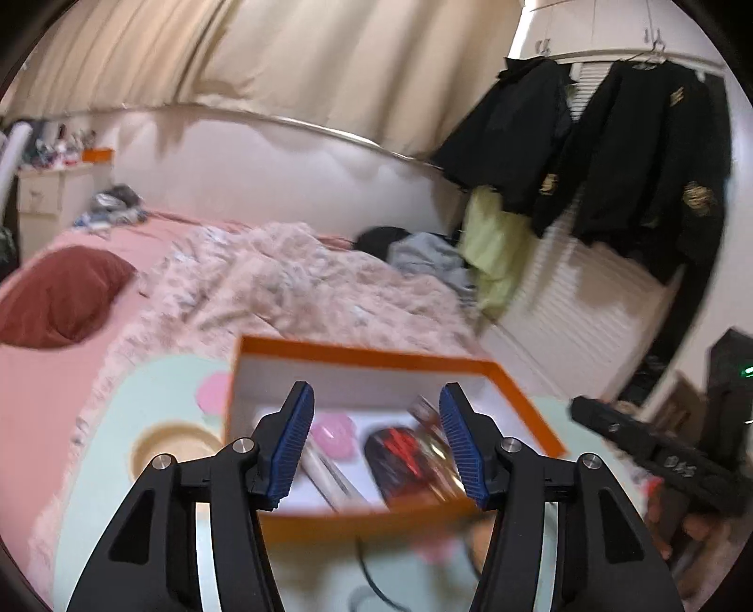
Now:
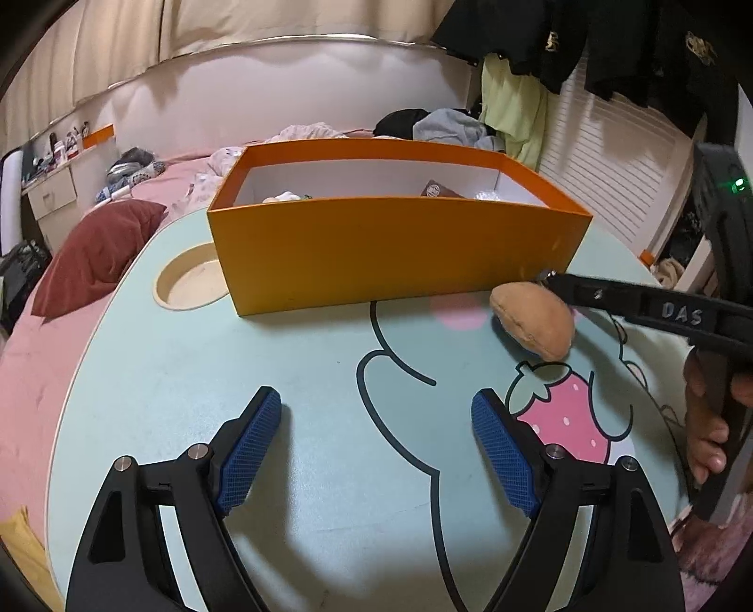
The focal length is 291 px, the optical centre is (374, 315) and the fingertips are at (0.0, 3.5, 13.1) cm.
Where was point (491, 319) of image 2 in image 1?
[466, 552]
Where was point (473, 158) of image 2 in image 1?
[463, 366]
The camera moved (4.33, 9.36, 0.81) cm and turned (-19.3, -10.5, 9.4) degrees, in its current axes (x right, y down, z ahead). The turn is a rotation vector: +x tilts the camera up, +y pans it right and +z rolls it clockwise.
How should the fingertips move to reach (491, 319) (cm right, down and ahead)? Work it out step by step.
In image 1: (466, 552)
Lens distortion: too large to triangulate
Depth: about 16.9 cm
Right of the camera: about 7.2 cm
Down from the camera: about 0.3 cm
Offset = (right, down, depth) - fingertips = (7.2, 0.3, 16.9) - (0.0, 3.5, 13.1) = (7.2, -3.2, 3.8) cm
Is that point where the fingertips would close? no
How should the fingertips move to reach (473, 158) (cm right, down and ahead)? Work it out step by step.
In image 1: (463, 366)
Lens distortion: too large to triangulate
Depth: about 23.1 cm
Right of the camera: about 9.3 cm
Down from the camera: about -14.6 cm
Offset = (right, down, depth) - fingertips = (9.3, -14.6, 23.1) - (0.0, 3.5, 13.1) = (9.3, -18.1, 10.0) cm
Is that point where the fingertips would close? no
